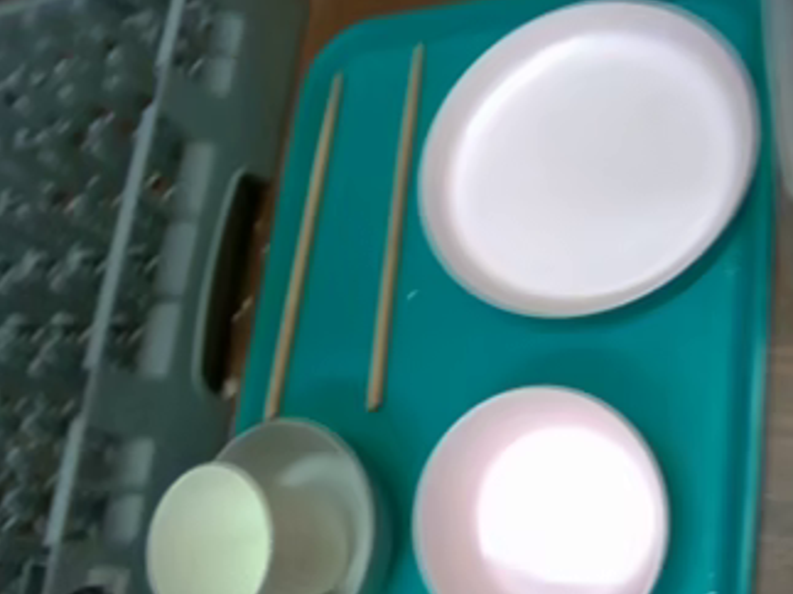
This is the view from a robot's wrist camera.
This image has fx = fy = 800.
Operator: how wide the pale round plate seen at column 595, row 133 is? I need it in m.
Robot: approximately 0.187 m
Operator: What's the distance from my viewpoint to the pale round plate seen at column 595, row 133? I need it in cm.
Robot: approximately 44.5 cm
